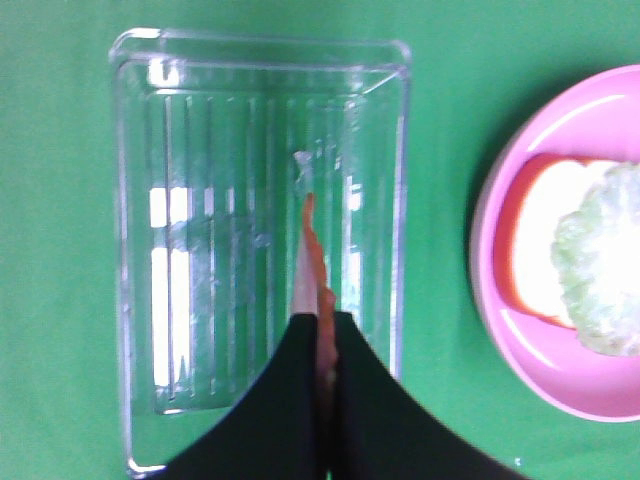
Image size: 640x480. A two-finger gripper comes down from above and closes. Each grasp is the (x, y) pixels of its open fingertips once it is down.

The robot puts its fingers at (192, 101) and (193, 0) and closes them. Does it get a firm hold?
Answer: Yes

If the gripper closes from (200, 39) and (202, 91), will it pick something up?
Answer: Yes

